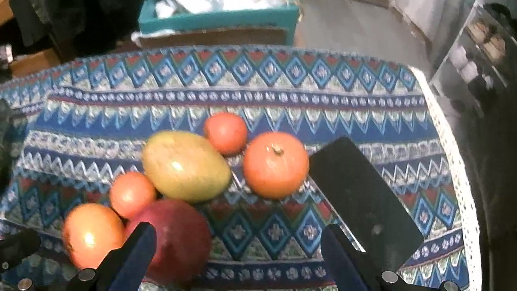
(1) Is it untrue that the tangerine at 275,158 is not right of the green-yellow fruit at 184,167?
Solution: yes
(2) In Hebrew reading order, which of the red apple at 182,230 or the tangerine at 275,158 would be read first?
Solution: the tangerine
